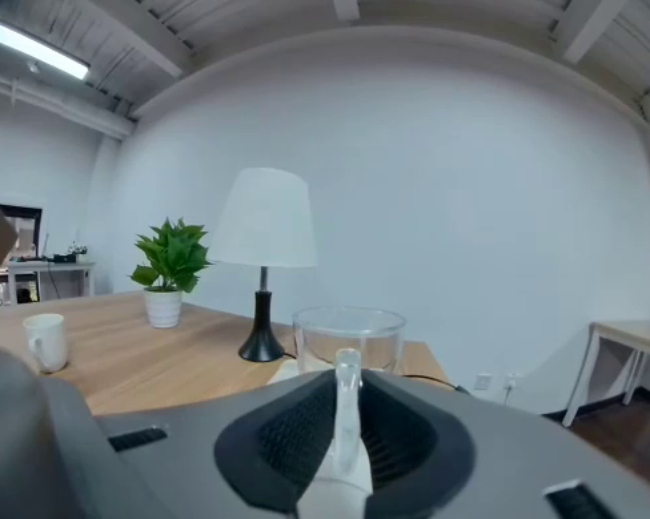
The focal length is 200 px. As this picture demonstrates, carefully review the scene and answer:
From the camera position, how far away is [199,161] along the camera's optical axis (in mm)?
1349

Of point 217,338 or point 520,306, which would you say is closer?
point 217,338

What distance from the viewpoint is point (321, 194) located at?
1.063 metres

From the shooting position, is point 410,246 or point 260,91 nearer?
point 410,246

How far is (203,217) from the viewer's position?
1.316 m

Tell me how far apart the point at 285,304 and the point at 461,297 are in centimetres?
93.3

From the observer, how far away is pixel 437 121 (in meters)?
0.879

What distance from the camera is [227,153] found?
126.8 cm

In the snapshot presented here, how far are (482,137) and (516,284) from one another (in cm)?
80.8

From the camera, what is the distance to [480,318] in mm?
818

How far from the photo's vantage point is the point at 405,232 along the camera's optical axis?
93.3 cm

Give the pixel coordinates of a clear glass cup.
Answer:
(348, 329)

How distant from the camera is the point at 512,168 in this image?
0.759 metres

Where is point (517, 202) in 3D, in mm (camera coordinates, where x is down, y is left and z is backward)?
(-310, -984, -756)

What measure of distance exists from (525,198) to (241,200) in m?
1.271

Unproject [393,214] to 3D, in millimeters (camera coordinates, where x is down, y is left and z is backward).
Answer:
(-225, -338, -951)

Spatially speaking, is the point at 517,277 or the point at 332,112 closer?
the point at 517,277

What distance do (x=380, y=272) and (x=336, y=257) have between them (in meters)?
0.237
